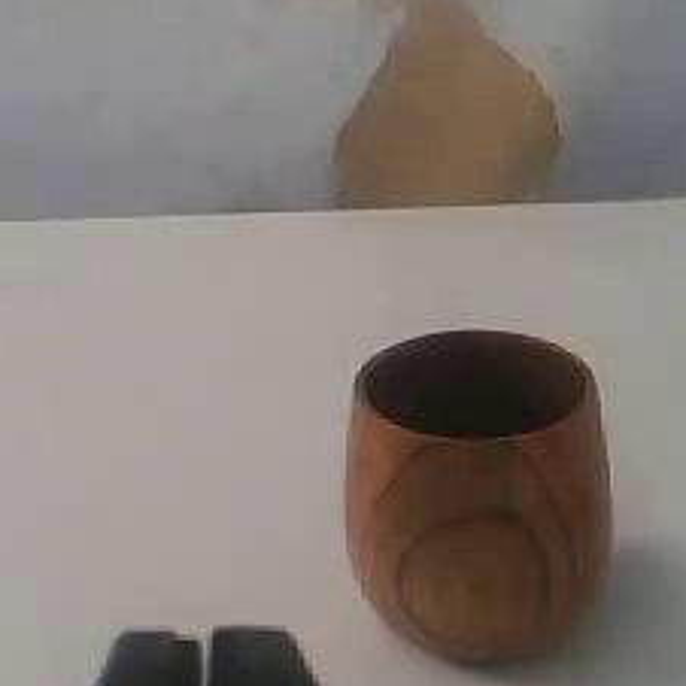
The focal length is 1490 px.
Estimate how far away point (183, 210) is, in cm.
80.1
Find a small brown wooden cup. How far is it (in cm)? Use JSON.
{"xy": [475, 459], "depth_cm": 38.7}
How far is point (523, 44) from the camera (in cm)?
73.3
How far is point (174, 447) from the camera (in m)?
0.55
